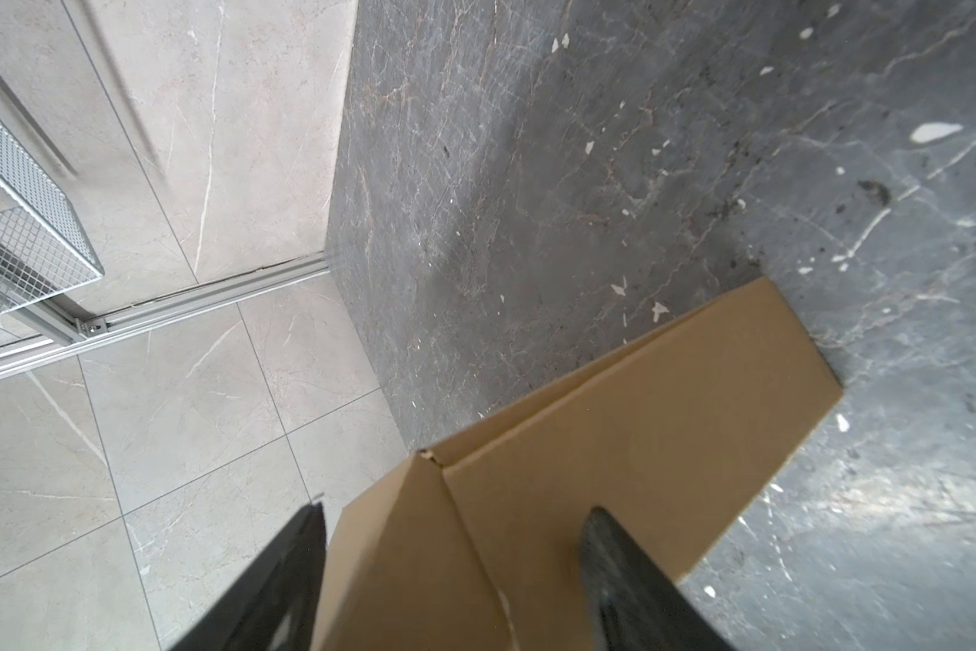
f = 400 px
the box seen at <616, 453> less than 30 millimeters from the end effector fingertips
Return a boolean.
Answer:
false
